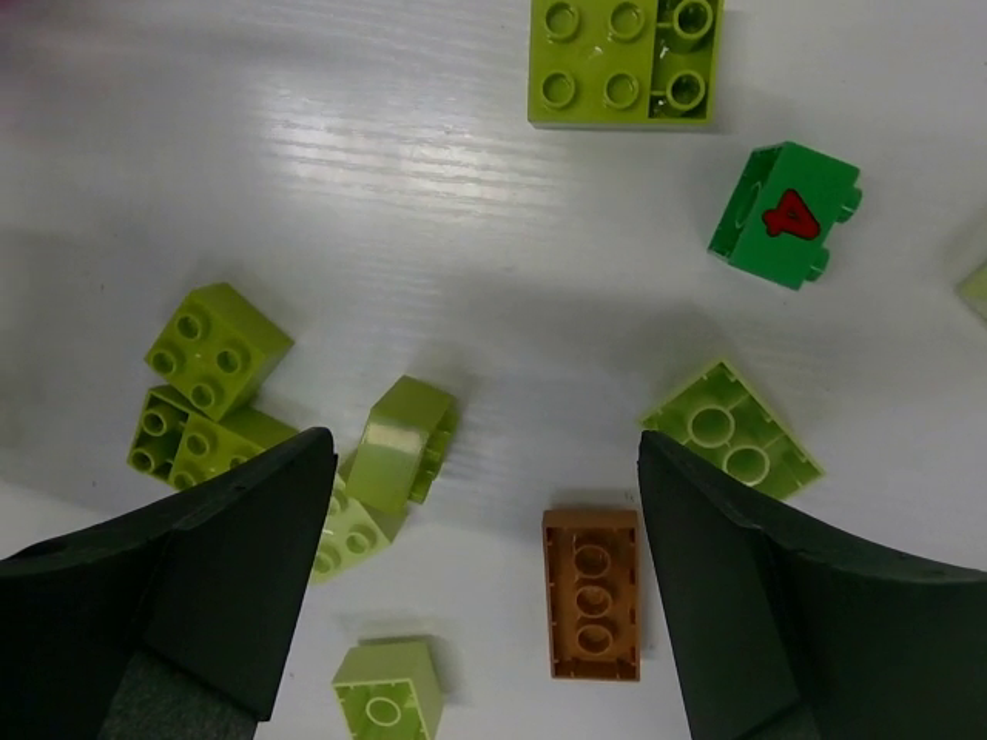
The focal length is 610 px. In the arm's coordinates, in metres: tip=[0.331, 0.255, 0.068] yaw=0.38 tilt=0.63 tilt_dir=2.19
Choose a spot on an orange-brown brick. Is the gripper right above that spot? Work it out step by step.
Orange-brown brick: pixel (591, 594)
Going straight down, the gripper lands at: (517, 382)
Offset right in the image ~ 0.028 m
Offset up in the image ~ -0.074 m
Image right, in the arm's axes = (cos(yaw), sin(yaw)) = (cos(0.38), sin(0.38)) = (0.929, 0.371)
Image up, in the arm's axes = (-sin(yaw), cos(yaw)) = (-0.371, 0.929)
Move = offset right * image right + offset up * image up = 0.028 * (0.929, 0.371) + (-0.074) * (-0.371, 0.929) = (0.053, -0.058) m
Target = tip + move = (0.331, 0.255) + (0.053, -0.058) = (0.384, 0.197) m
Distance to move = sqrt(0.053**2 + (-0.058)**2) = 0.079 m
Lined up (within 0.02 m)? 0.079 >= 0.02, so no
